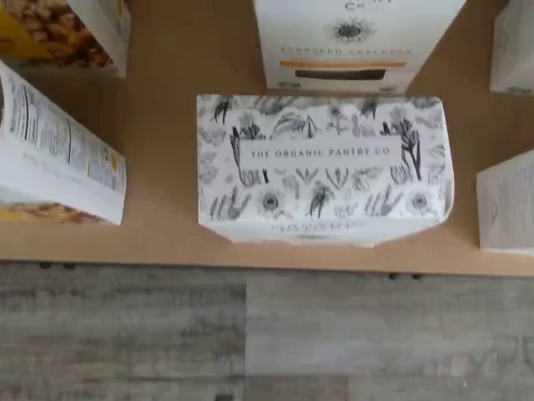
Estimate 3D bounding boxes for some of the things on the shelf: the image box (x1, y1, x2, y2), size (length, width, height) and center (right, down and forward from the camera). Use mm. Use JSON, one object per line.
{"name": "white box", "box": [197, 95, 454, 246], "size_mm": [121, 65, 192], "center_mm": [28, -6, 329]}

